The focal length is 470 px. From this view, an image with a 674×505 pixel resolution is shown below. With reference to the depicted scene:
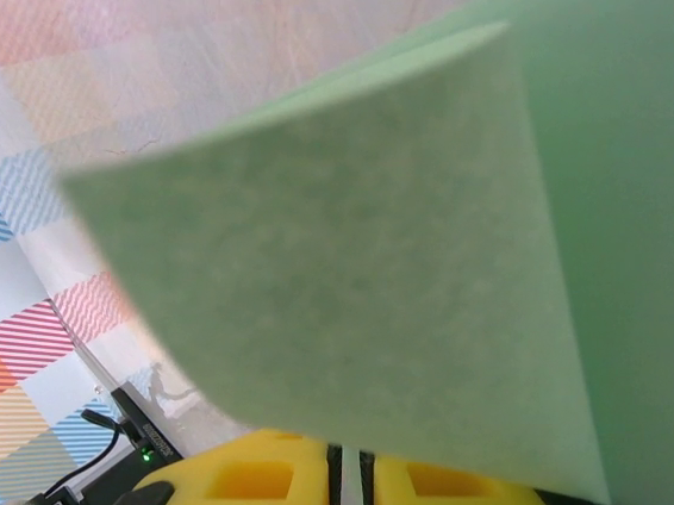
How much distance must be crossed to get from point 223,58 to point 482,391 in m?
0.063

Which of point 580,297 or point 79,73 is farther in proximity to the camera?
point 79,73

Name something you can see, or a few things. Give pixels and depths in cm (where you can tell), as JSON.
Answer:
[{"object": "checked wall", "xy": [27, 265]}, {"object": "marbled table", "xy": [266, 13], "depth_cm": 6.3}, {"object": "paper", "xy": [361, 265]}]

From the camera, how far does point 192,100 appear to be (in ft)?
0.289

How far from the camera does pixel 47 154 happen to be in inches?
7.75

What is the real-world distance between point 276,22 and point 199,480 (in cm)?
6.3

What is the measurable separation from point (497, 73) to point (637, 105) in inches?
0.50

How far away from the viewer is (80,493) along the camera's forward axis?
0.366 m

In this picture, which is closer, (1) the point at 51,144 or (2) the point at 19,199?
(1) the point at 51,144

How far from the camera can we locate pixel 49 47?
5.16 inches

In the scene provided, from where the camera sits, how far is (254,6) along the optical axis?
6.4 cm

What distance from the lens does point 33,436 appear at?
62.0 cm

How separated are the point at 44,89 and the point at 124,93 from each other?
6.7 cm

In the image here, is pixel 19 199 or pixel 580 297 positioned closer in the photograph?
pixel 580 297

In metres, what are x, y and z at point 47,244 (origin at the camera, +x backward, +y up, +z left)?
(-0.342, 0.006, 0.212)

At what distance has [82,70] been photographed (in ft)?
0.398

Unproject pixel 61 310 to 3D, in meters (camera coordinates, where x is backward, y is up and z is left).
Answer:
(-0.518, -0.064, 0.305)

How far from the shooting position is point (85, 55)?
0.115 meters
